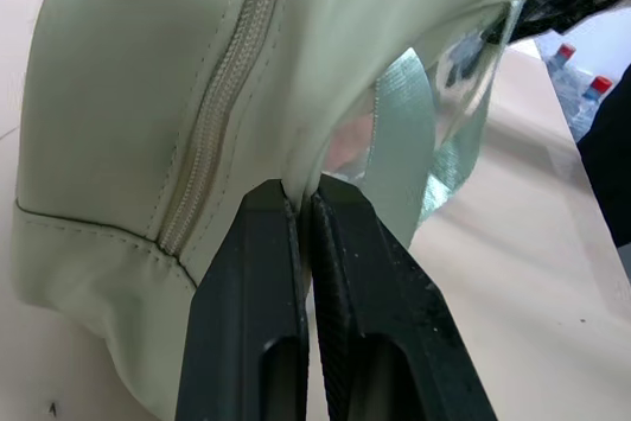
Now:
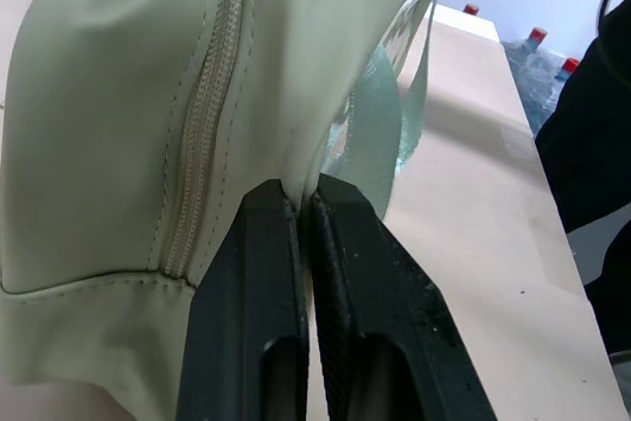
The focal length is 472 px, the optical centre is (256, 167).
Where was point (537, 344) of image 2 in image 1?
[602, 377]
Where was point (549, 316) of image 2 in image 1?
[611, 347]
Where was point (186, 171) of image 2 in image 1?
moved
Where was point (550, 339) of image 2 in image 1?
[615, 372]
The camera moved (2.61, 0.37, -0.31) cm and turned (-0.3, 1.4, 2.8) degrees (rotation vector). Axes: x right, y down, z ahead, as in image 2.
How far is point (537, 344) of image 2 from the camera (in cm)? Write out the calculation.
Match in image 1: (602, 377)
Lens distortion: small
Corrected for the turn = (602, 377) rotated by (0.3, -1.4, -2.8) degrees = (593, 354)
Parallax in x = 593 - 537 = 56 px
Pixels from centre = 593 - 256 = 337 px
Depth = (focal length * move right - pixels from centre * move ahead) / parallax = (472 * 2.61 - 337 * (-0.31)) / 56 = (1231.92 - (-104.47)) / 56 = 1336.39 / 56 = 23.9 cm
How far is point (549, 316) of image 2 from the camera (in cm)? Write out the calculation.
Match in image 1: (611, 347)
Lens distortion: small
Corrected for the turn = (611, 347) rotated by (0.3, -1.4, -2.8) degrees = (601, 324)
Parallax in x = 601 - 549 = 52 px
Pixels from centre = 601 - 256 = 345 px
Depth = (focal length * move right - pixels from centre * move ahead) / parallax = (472 * 2.61 - 345 * (-0.31)) / 52 = (1231.92 - (-106.95)) / 52 = 1338.87 / 52 = 25.7 cm
